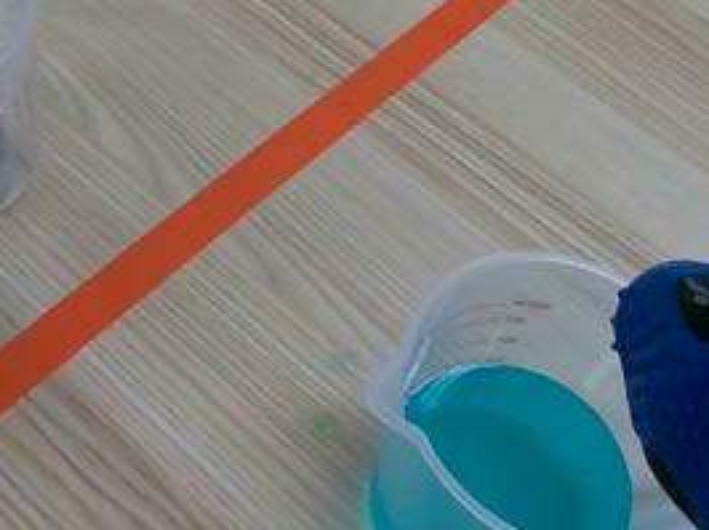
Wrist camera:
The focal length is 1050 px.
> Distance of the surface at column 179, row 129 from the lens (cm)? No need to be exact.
About 42 centimetres from the camera.
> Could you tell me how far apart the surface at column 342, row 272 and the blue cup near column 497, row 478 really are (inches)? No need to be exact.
4 inches or so.
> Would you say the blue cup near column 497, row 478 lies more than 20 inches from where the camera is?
No.
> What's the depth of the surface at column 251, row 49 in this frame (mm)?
It's about 448 millimetres away.
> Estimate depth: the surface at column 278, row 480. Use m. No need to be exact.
I'd estimate 0.35 metres.
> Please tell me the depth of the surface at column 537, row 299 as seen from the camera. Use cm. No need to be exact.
Its depth is about 32 centimetres.
